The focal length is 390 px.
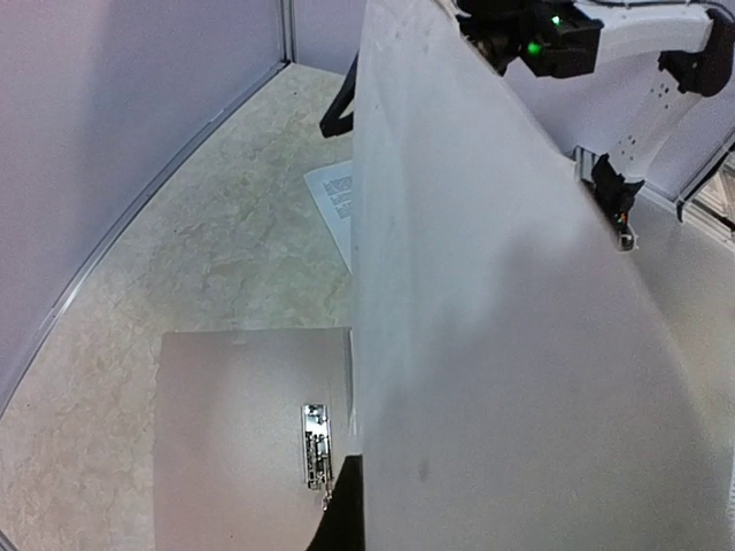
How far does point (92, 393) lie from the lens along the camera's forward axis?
1.458 feet

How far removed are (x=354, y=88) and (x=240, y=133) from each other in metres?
0.50

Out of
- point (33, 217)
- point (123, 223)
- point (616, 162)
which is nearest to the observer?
point (33, 217)

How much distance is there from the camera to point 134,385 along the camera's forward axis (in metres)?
0.46

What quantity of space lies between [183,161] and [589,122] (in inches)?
33.31

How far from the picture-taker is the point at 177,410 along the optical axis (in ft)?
1.47

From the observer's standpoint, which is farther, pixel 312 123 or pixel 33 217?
pixel 312 123

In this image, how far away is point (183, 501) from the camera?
15.40 inches

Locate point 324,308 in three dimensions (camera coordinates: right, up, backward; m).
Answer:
(-0.056, -0.053, -0.539)

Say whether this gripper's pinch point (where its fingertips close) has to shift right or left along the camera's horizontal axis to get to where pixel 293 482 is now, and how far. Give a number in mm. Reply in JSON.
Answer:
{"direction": "left", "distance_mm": 86}

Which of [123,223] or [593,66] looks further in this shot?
[123,223]

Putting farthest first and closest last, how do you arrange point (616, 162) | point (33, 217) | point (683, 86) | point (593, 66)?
1. point (616, 162)
2. point (33, 217)
3. point (683, 86)
4. point (593, 66)

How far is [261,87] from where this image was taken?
2.600ft

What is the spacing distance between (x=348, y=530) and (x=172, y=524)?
47.5 centimetres

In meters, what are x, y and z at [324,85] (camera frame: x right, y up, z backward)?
(-0.090, 0.412, -0.805)

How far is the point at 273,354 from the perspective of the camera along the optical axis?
49.9 centimetres

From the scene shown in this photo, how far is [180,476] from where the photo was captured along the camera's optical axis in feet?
1.33

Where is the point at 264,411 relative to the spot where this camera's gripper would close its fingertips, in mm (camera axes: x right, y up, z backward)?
(-126, -126, -367)

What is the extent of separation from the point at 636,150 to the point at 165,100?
784mm

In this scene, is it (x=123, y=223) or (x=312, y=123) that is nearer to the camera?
(x=123, y=223)

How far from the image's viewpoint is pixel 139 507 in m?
0.38

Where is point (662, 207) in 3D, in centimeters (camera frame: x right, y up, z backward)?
(68.1, 14.4, -70.9)

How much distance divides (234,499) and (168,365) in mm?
201

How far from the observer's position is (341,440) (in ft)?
1.47

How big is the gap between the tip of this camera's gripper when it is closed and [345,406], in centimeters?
39.8

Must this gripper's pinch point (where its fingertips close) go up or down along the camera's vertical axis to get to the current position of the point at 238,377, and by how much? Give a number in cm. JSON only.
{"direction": "down", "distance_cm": 8.7}

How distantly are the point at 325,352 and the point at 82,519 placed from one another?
0.42 m
